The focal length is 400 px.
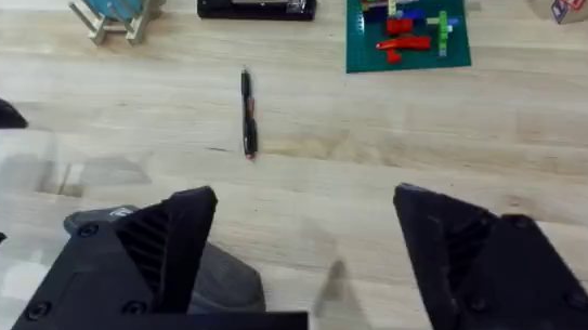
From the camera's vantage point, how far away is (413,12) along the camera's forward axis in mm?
522

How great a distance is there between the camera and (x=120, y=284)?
11.7 centimetres

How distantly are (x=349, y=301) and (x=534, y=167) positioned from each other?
0.26m

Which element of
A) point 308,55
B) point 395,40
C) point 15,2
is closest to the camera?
point 395,40

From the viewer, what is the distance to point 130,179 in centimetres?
53.7

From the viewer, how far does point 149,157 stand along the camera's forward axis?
545mm

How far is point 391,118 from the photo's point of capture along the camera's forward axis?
1.631ft

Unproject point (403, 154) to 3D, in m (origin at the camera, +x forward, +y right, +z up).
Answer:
(0.476, 0.132, 0.013)

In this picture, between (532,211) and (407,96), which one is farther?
(407,96)

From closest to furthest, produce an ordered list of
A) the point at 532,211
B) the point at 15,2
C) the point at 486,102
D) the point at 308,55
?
the point at 532,211
the point at 486,102
the point at 308,55
the point at 15,2

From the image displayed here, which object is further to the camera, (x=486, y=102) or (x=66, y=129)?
(x=66, y=129)

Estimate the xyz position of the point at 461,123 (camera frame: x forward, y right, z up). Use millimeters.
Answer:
(476, 203, 50)

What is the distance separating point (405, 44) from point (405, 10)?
0.166 ft

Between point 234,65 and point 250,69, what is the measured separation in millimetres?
27

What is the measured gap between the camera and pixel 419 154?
0.47m

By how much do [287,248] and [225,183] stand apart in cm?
11.8

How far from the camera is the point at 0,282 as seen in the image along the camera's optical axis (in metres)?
0.51

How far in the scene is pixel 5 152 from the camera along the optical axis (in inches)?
23.51

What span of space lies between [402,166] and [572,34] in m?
0.28

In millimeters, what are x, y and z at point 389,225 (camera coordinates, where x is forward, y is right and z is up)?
(446, 108, -69)

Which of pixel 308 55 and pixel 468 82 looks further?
pixel 308 55

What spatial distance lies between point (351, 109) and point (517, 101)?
0.20m

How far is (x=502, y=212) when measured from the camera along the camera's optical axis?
43.1 centimetres
